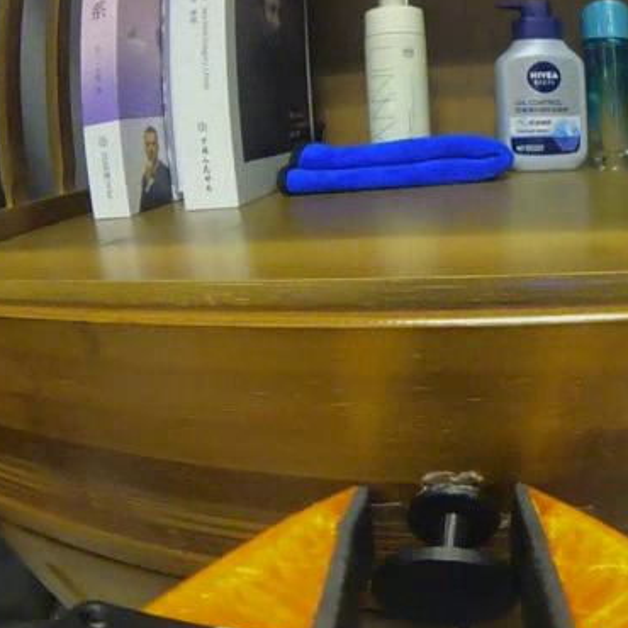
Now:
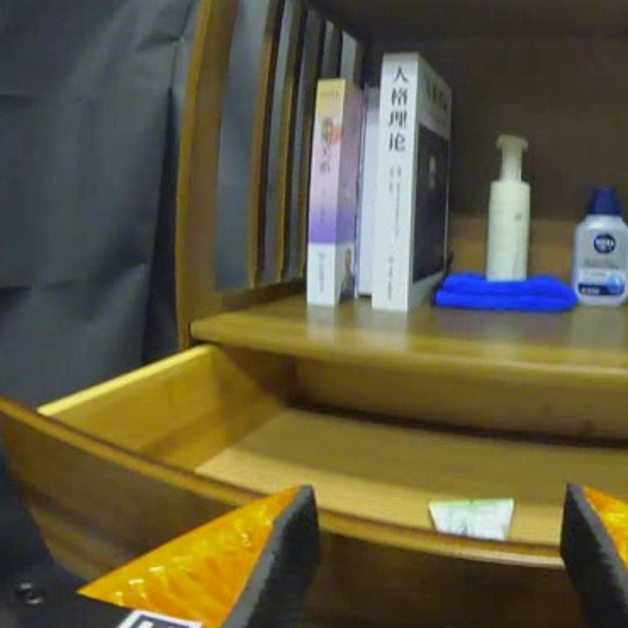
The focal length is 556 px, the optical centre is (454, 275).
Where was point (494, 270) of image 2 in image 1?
[380, 132]
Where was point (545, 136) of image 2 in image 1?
out of view
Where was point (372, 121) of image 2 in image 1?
out of view
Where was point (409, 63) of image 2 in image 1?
out of view
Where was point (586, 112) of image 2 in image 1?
out of view
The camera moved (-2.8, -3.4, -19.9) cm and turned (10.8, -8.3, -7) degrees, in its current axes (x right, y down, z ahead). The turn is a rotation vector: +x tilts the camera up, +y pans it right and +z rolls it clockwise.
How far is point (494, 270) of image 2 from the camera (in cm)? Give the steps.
In image 1: (380, 132)
Lens distortion: too large to triangulate
Depth ≈ 58.3 cm
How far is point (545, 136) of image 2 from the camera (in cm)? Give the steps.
In image 1: out of view, so can't triangulate
Depth ≈ 67.1 cm
